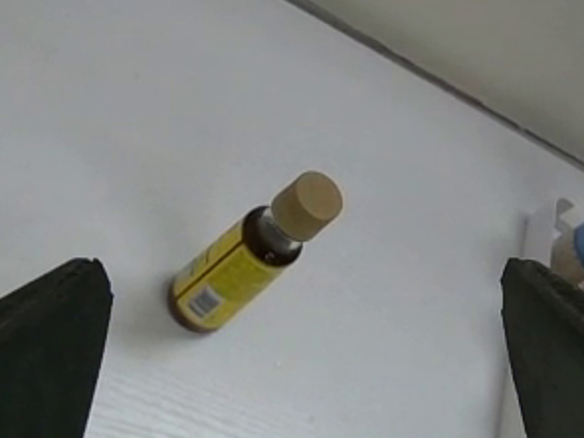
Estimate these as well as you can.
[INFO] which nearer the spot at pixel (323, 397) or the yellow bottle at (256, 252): the yellow bottle at (256, 252)
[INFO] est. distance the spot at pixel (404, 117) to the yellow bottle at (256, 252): 12.7 in
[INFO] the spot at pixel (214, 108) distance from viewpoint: 22.9 in
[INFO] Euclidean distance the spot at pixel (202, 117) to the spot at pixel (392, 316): 8.0 in
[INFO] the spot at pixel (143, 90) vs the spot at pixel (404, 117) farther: the spot at pixel (404, 117)
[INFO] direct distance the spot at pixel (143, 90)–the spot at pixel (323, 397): 9.8 in
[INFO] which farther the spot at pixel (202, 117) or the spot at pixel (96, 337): the spot at pixel (202, 117)
